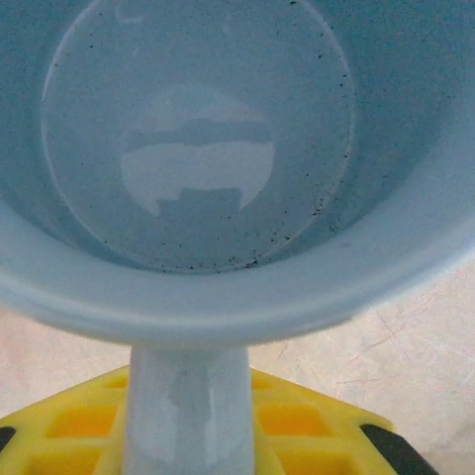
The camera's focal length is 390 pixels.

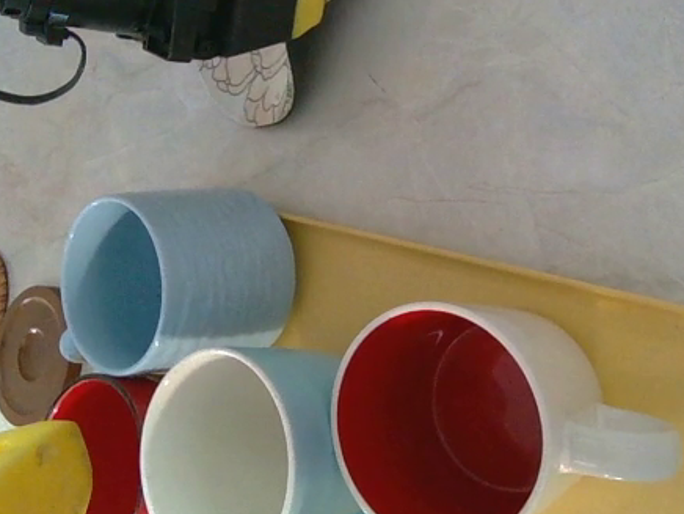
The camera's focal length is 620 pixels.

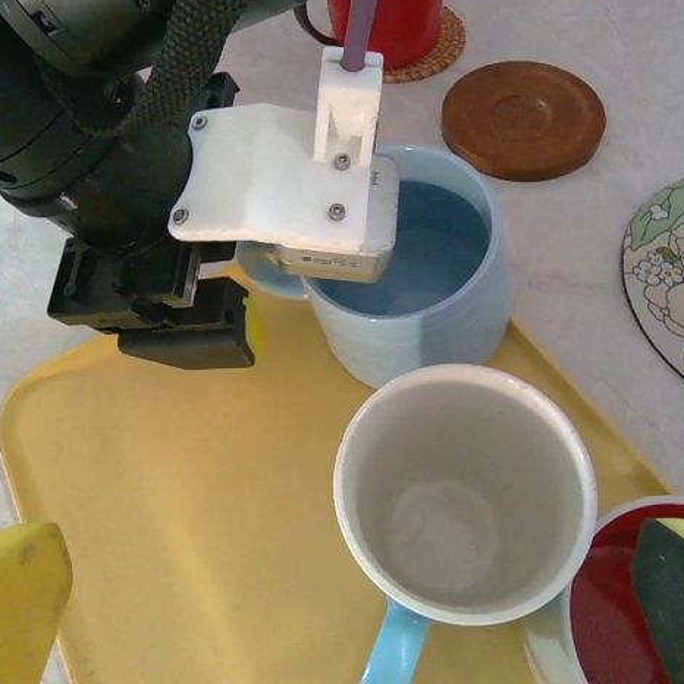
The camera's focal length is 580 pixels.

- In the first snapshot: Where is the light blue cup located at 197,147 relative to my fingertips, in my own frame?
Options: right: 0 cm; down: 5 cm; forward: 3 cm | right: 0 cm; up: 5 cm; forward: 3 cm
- right: 0 cm; up: 5 cm; forward: 3 cm
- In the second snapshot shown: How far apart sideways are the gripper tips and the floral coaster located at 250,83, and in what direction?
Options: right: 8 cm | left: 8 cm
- left: 8 cm
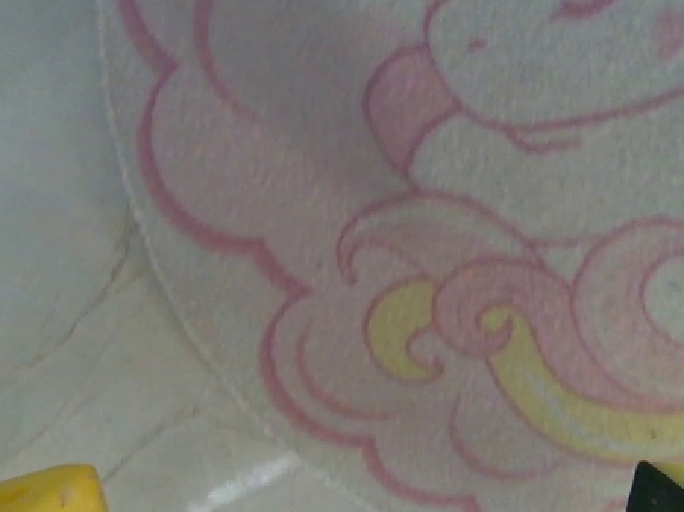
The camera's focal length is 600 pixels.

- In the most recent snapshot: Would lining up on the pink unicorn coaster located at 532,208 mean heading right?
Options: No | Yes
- Yes
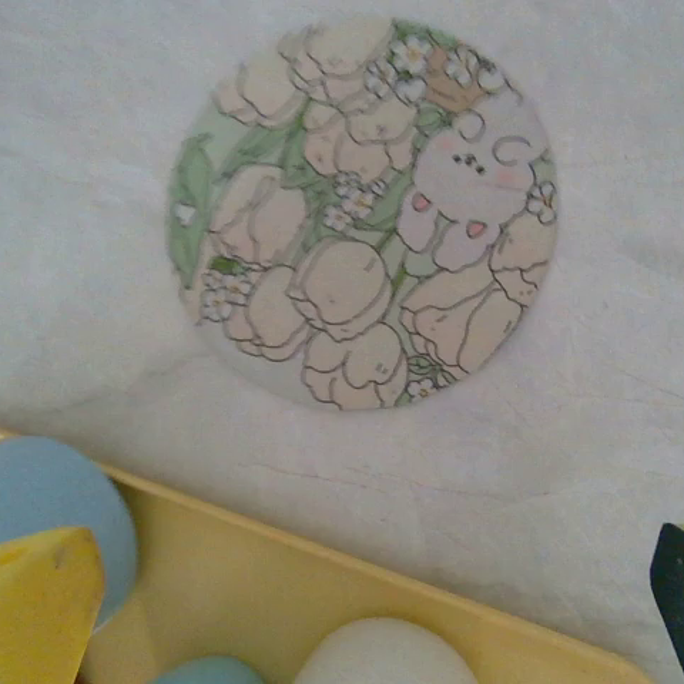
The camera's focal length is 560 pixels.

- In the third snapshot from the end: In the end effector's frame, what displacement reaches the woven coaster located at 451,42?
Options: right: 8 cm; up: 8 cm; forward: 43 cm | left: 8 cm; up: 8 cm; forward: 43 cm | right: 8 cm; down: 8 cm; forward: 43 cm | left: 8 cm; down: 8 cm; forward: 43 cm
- right: 8 cm; up: 8 cm; forward: 43 cm
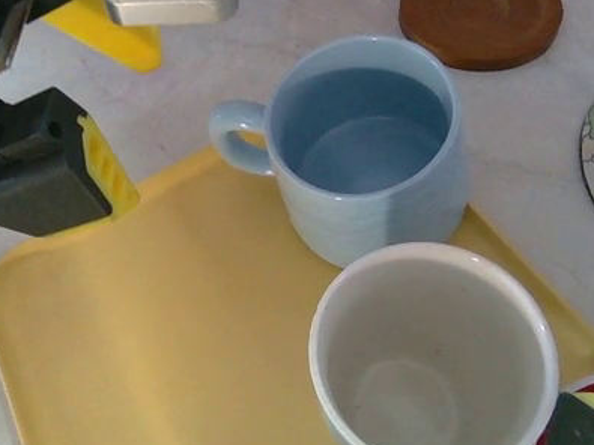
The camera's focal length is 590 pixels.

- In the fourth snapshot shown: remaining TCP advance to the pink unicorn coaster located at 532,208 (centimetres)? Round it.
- 2 cm
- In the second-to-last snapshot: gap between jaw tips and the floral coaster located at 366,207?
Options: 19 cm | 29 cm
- 19 cm
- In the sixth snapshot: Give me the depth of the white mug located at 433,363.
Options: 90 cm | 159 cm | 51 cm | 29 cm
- 29 cm
